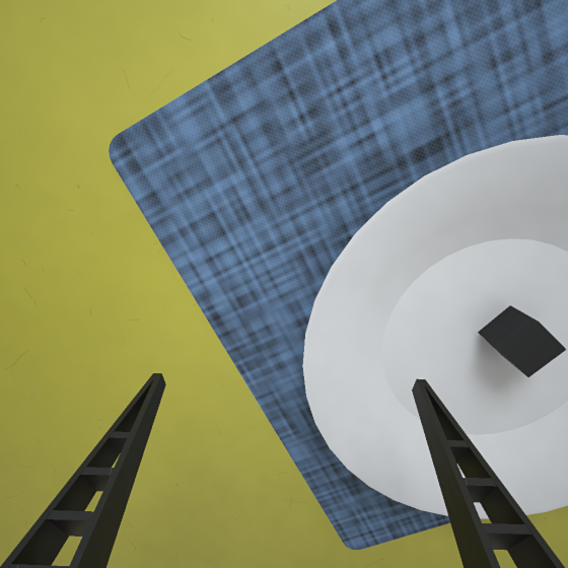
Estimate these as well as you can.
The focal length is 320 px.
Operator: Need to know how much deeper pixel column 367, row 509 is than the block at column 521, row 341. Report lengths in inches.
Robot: About 2.8 inches.
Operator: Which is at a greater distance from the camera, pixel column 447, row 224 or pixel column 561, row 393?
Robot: Pixel column 561, row 393.
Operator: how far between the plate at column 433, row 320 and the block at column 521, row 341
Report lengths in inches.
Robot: About 1.6 inches.
